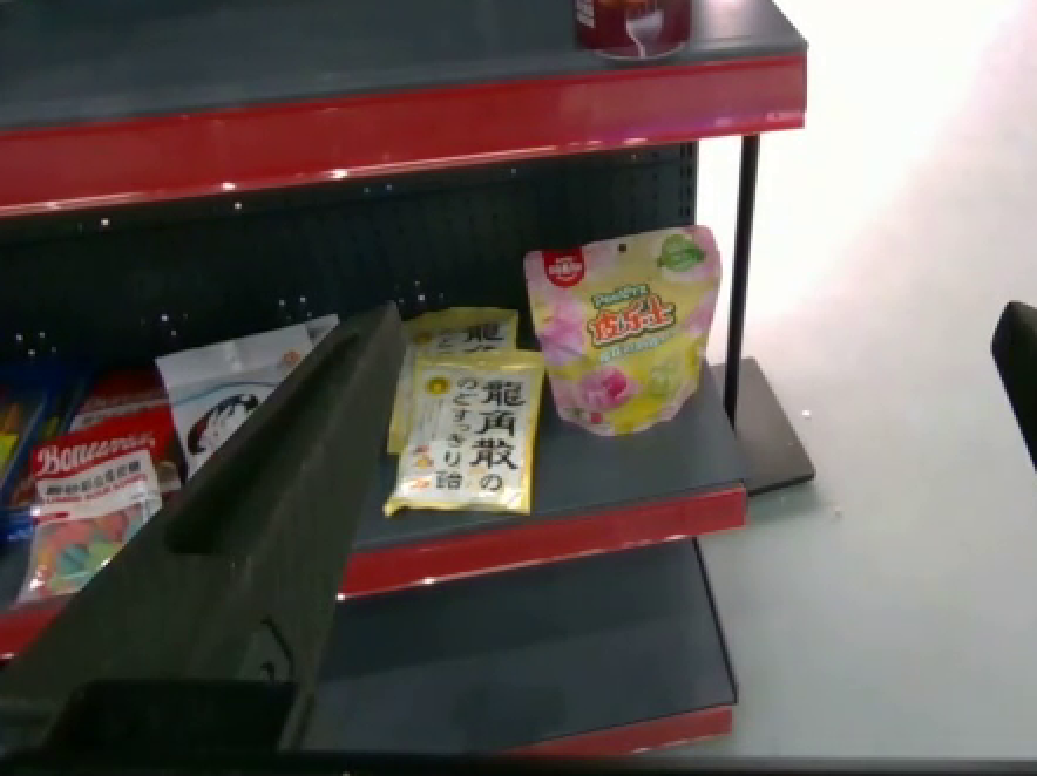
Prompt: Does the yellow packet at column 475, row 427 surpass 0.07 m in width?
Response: Yes.

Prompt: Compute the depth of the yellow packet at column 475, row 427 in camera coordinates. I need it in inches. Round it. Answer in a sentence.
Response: The camera sees the yellow packet at column 475, row 427 at a depth of 30 in.

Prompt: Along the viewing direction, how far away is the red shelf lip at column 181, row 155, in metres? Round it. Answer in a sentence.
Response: The distance from the camera to the red shelf lip at column 181, row 155 is 0.40 m.

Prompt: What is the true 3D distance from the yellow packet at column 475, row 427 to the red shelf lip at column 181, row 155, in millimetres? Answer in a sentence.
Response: Going straight from the yellow packet at column 475, row 427 to the red shelf lip at column 181, row 155 covers 420 mm.

